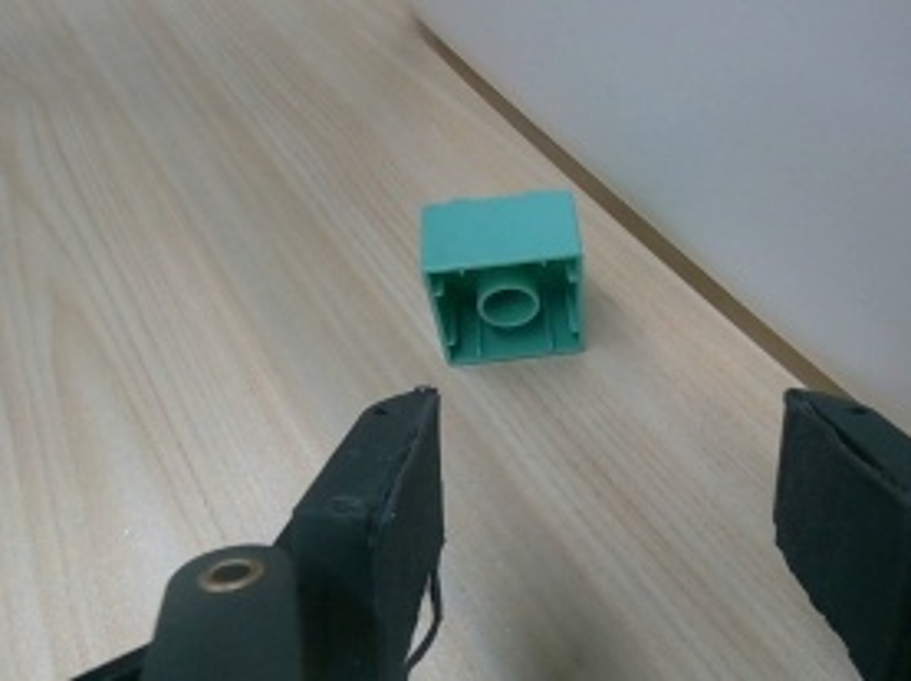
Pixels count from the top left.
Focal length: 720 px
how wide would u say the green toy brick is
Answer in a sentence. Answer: I'd put it at 0.031 metres.
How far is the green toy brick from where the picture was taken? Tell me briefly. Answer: 0.140 metres or so.
